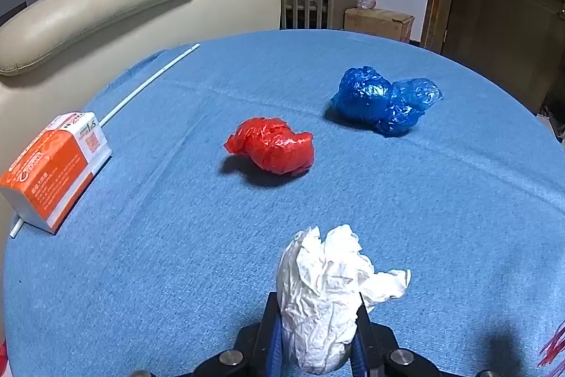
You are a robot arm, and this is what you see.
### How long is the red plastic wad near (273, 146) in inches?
3.1 in.

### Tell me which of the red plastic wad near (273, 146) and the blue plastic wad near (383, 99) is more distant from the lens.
The blue plastic wad.

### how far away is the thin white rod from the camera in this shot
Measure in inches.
17.9 in.

